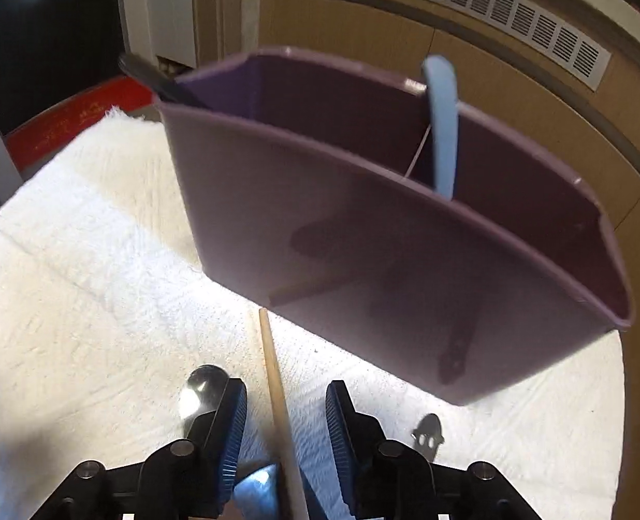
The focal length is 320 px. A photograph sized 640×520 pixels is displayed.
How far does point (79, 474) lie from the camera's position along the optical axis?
1.94 inches

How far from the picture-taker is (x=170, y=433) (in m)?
0.12

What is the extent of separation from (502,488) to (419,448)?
0.281ft

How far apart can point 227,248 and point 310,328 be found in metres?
0.06

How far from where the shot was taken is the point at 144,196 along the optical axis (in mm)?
209

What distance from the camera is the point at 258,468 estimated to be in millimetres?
117

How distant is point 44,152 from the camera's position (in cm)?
106.6

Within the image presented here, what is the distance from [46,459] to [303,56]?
24.5 centimetres

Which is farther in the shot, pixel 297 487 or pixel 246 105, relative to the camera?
pixel 246 105

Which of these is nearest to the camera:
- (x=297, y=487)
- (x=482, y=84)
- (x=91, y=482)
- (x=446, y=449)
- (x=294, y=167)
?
(x=91, y=482)

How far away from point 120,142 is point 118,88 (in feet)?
6.24

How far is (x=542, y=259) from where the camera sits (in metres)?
0.07

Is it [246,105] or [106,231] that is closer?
[246,105]

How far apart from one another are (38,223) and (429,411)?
30.7cm

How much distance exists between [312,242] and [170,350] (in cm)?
9.5

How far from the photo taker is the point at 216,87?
0.396 ft

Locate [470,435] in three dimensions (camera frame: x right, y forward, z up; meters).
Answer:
(0.085, 0.140, -0.090)

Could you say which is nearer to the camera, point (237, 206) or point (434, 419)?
point (237, 206)

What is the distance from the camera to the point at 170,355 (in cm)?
14.3

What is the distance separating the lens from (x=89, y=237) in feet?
0.59

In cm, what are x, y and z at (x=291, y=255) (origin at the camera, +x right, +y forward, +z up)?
(-1.1, 12.3, 0.2)

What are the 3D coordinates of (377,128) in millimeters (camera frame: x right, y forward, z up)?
(29, 144, 64)

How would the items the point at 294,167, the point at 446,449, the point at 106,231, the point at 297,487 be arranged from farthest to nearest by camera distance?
1. the point at 106,231
2. the point at 446,449
3. the point at 297,487
4. the point at 294,167
